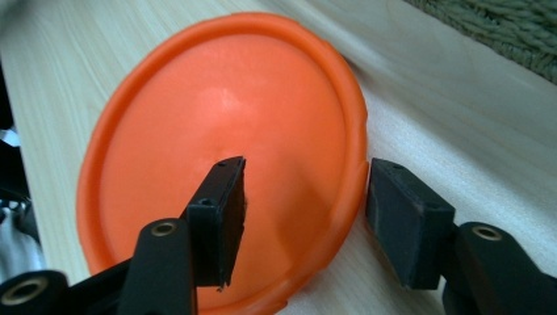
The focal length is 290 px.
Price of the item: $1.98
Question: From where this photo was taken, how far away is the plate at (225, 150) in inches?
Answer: 5.7

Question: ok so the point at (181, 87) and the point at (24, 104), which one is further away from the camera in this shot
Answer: point at (24, 104)

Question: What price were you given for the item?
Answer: The price I was given is $1.98.

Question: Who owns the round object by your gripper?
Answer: I can't tell who owns it from the photo.

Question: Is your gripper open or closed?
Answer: Open, with its jaws apart

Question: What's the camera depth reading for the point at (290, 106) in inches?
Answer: 5.3

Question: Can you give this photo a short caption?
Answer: Orange disc at a robot gripper

